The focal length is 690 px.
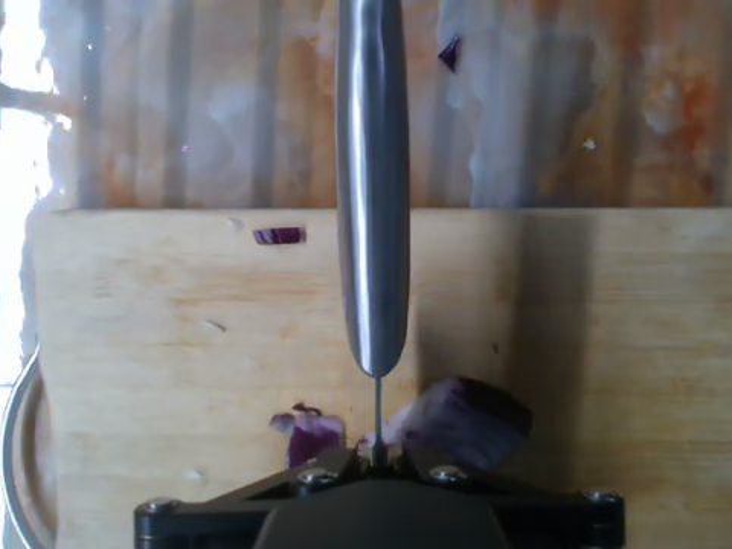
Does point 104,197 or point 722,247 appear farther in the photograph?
point 104,197

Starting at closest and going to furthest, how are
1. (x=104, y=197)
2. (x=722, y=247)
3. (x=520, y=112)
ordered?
1. (x=722, y=247)
2. (x=520, y=112)
3. (x=104, y=197)

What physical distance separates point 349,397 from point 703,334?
0.151 meters

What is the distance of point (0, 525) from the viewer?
34.0 cm

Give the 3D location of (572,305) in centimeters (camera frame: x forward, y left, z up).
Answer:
(28.7, -8.7, -1.3)

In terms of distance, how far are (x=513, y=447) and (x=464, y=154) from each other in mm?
127

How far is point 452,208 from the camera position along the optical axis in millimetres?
307

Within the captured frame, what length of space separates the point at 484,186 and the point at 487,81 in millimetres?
46

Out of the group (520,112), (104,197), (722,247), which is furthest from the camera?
(104,197)

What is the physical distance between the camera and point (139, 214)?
0.299 m

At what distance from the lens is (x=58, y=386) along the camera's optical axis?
12.27 inches

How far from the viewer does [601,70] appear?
29.5 cm

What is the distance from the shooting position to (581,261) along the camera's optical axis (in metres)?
0.285

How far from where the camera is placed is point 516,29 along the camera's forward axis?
29.7 cm

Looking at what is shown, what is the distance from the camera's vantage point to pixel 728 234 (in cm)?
27.8

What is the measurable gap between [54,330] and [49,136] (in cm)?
8.8

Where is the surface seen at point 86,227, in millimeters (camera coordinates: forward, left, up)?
(302, 120, 20)

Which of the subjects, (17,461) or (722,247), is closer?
(722,247)

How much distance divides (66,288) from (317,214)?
11.5cm

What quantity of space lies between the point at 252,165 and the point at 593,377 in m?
0.176

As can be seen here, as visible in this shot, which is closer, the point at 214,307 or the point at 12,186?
the point at 214,307

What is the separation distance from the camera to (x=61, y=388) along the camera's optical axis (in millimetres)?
312

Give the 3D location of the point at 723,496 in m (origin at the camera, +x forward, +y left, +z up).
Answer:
(0.290, -0.152, -0.094)
